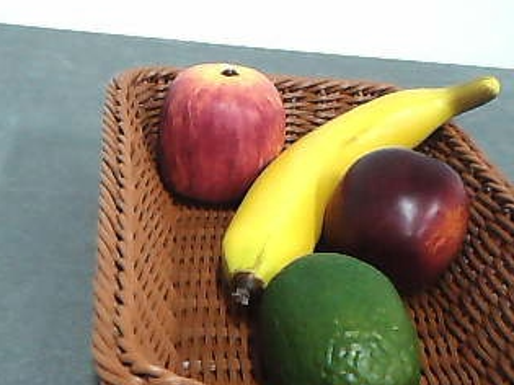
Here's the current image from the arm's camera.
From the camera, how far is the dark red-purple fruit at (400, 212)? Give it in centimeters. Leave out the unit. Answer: 32.7
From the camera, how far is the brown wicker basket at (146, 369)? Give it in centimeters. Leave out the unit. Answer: 21.6
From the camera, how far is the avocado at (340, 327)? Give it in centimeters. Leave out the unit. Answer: 25.1
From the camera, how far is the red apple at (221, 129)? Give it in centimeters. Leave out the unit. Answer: 37.9
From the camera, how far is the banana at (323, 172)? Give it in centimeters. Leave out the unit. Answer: 37.1
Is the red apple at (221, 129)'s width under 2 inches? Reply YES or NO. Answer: NO
